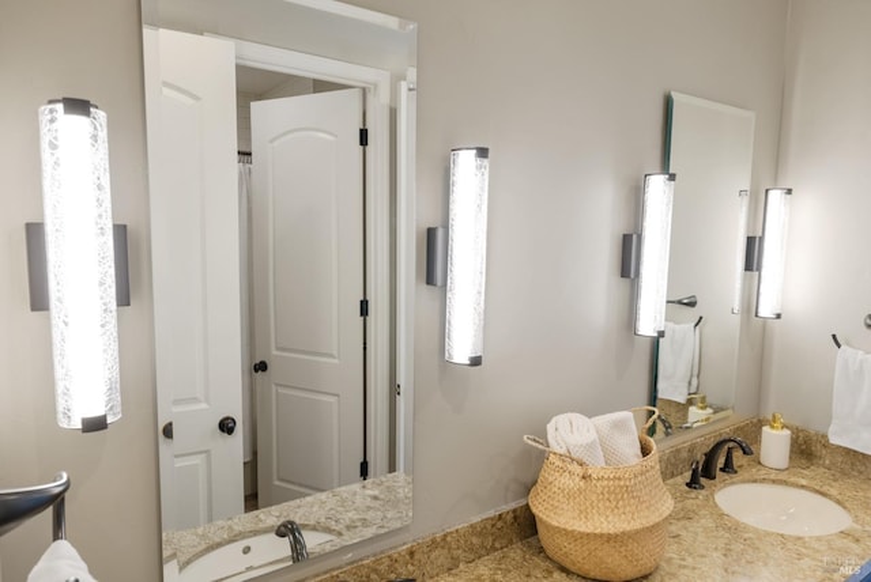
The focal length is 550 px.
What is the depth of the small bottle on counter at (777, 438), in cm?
194.7
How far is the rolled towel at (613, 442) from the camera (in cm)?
138.1
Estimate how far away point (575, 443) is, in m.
1.299
